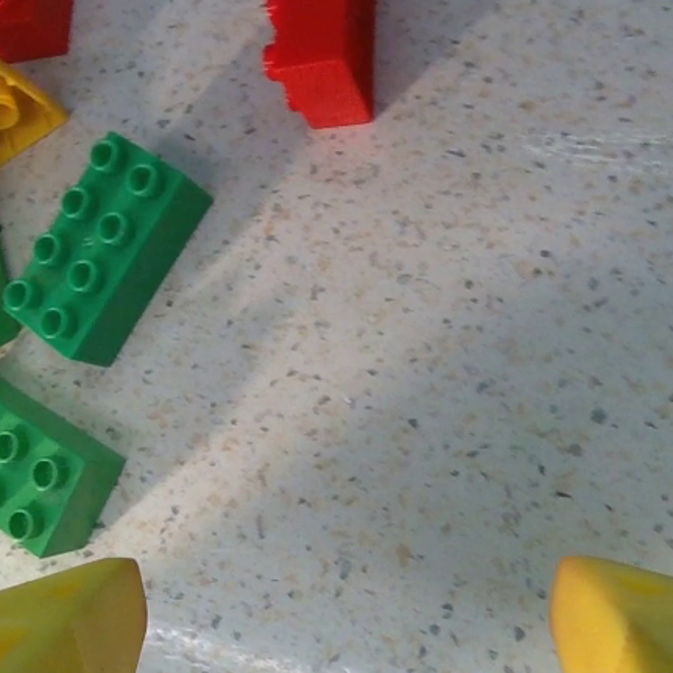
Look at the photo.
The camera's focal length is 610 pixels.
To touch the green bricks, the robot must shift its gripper 7.0 cm left, 2.4 cm up and 10.5 cm forward.
